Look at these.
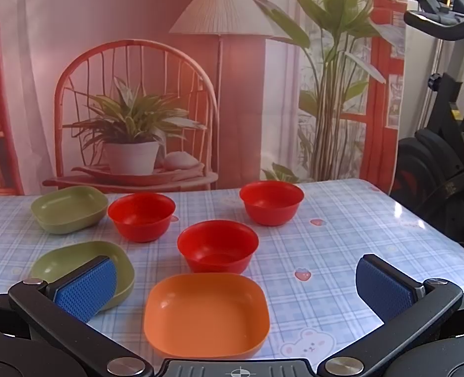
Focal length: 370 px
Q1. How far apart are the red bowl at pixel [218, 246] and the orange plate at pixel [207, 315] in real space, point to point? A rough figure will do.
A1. 6 in

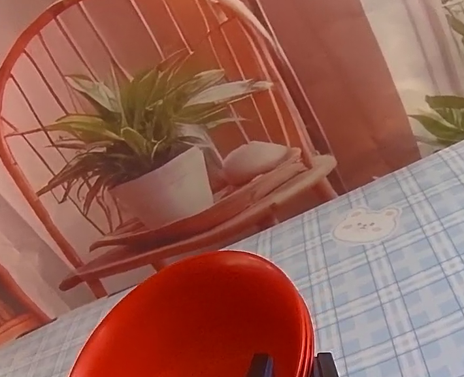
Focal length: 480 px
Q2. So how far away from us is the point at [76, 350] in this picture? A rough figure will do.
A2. 20 in

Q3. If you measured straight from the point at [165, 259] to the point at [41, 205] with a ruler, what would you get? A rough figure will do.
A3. 8 in

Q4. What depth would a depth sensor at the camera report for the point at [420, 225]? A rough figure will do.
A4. 15 in

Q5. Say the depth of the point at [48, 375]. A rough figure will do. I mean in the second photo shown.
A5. 19 in

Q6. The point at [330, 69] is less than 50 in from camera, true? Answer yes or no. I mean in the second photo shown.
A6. Yes

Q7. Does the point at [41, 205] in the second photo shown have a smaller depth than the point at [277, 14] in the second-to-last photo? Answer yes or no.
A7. Yes

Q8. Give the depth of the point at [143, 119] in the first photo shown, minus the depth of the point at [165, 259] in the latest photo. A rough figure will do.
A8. 6 in

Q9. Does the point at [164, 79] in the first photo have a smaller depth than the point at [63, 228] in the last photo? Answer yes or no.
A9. No

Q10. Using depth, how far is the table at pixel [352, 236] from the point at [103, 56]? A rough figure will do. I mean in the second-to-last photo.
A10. 26 in

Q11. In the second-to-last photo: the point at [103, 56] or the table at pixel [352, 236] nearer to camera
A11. The table at pixel [352, 236]

